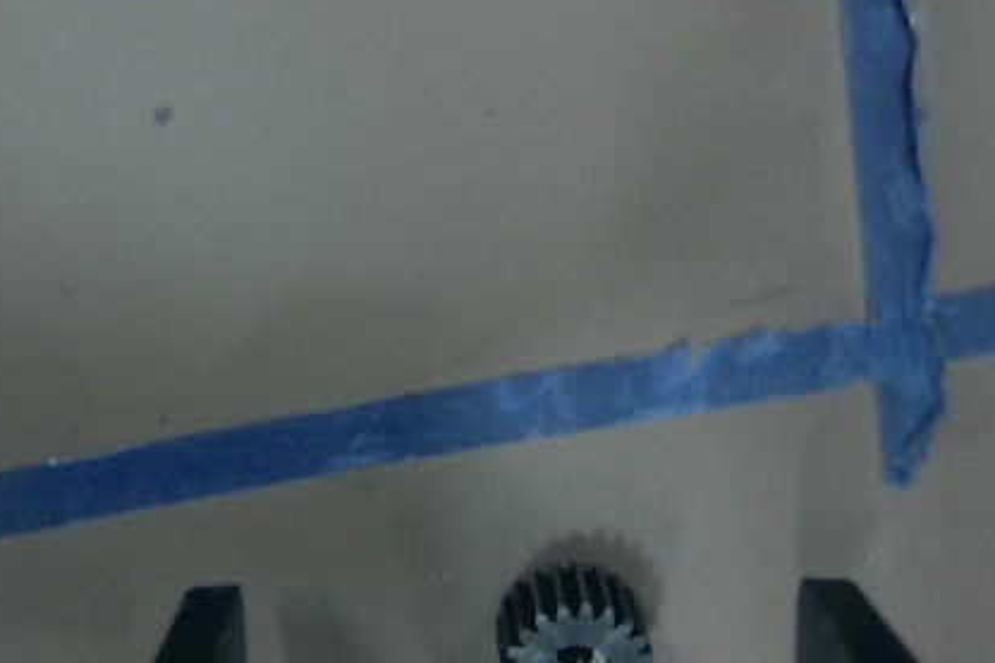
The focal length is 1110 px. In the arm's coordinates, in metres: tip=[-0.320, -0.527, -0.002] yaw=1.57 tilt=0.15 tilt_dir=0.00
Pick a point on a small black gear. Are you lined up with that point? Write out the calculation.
Small black gear: at (575, 647)
Where the gripper would land: (515, 623)
Gap right in the image ~ 0.008 m
Gap up in the image ~ -0.003 m
Image right, in the arm's axes = (cos(yaw), sin(yaw)) = (cos(1.57), sin(1.57)) = (0.001, 1.000)
Image up, in the arm's axes = (-sin(yaw), cos(yaw)) = (-1.000, 0.001)
Move = gap right * image right + gap up * image up = 0.008 * (0.001, 1.000) + (-0.003) * (-1.000, 0.001) = (0.003, 0.008) m
Target = tip + move = (-0.320, -0.527) + (0.003, 0.008) = (-0.317, -0.519) m
Distance to move = sqrt(0.003**2 + 0.008**2) = 0.009 m
Lined up (within 0.02 m)? 0.009 < 0.02, so yes
